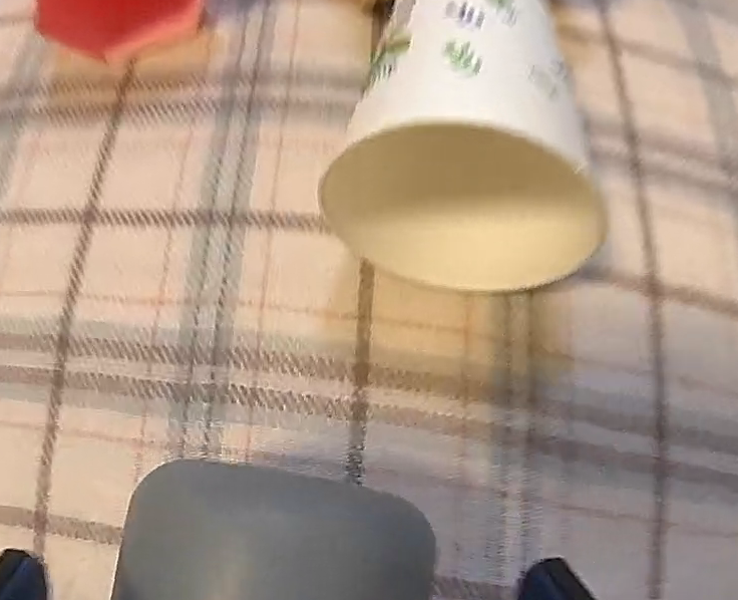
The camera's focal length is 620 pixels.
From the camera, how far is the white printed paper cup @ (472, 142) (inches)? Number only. 5.2
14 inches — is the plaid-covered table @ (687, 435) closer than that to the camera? Yes
